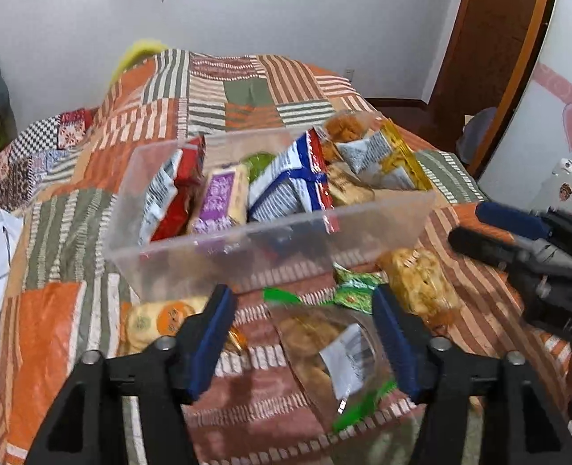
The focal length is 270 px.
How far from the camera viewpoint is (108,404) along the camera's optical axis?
0.054 meters

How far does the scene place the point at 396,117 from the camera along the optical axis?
1848 millimetres

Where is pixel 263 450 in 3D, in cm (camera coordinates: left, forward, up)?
(1.7, 13.3, -13.8)

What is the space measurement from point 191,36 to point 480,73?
1.914 metres

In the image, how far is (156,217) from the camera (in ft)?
0.646

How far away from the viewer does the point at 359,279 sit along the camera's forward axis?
206mm

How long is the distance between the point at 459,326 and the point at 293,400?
0.156 metres

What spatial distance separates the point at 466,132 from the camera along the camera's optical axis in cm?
142.8

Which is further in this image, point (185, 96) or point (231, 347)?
point (185, 96)

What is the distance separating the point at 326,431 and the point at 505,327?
0.194m

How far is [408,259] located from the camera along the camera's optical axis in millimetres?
218

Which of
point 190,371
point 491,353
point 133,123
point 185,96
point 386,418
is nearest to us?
point 190,371

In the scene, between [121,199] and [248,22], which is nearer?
[121,199]

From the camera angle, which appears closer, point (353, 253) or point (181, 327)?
point (181, 327)

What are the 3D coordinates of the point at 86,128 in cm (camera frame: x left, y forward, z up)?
(66.6, 67.5, 32.6)

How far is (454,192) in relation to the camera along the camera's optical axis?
1.012 ft

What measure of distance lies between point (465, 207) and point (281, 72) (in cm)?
55.0

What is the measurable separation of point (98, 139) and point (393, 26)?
1910 millimetres

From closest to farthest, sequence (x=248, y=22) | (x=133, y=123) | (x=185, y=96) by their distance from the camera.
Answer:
(x=133, y=123) < (x=185, y=96) < (x=248, y=22)

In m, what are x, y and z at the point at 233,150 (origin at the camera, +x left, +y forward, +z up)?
(0.060, 0.292, 0.091)

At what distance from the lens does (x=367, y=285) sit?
0.645 feet

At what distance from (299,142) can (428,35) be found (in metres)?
2.184

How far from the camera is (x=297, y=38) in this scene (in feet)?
4.298
